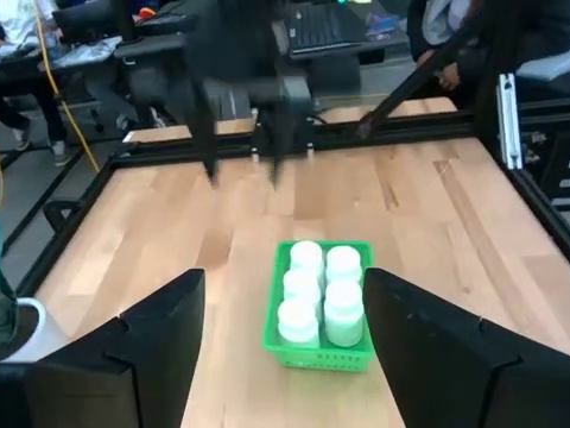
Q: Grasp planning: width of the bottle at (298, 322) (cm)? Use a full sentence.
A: The estimated width of the bottle at (298, 322) is 3.8cm.
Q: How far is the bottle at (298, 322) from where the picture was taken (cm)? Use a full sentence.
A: Measured from the camera, the bottle at (298, 322) is 37.2cm away.
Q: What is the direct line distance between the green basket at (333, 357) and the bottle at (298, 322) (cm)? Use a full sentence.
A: As the crow flies, the green basket at (333, 357) to the bottle at (298, 322) is 4.6cm.
